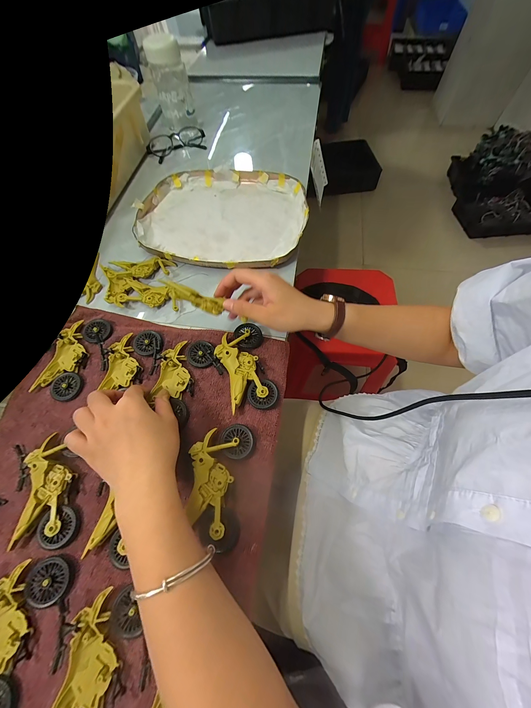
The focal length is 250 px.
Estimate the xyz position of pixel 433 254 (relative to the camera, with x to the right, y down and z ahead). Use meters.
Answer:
(1.006, -0.596, 1.474)

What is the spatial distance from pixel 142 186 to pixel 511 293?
657 mm

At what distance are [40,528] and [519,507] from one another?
0.398 m

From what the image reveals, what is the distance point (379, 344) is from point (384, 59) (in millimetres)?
2630

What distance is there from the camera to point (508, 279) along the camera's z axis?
0.789 feet

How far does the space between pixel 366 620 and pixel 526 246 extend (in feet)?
6.651

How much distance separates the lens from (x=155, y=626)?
16.2 centimetres

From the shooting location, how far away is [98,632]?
0.213m

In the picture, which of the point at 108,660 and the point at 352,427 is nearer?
the point at 108,660

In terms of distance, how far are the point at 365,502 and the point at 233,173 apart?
1.963ft

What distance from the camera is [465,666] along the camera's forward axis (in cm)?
14.0

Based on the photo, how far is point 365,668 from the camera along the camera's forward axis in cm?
28.5

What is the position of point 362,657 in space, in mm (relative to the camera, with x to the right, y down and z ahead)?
(115, 359, 292)

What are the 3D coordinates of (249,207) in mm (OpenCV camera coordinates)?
(-30, -269, 455)

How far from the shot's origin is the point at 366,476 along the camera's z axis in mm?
355

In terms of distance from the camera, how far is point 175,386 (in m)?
0.310

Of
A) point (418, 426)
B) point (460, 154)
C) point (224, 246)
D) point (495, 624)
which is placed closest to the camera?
point (495, 624)

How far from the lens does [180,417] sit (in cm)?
29.3

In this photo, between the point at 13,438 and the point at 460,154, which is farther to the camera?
the point at 460,154

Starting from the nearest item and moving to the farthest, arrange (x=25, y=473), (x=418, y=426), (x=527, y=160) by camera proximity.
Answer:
(x=25, y=473)
(x=418, y=426)
(x=527, y=160)

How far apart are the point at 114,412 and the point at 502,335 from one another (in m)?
0.377

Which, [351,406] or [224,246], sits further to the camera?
[351,406]

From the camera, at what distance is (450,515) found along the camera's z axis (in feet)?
0.602
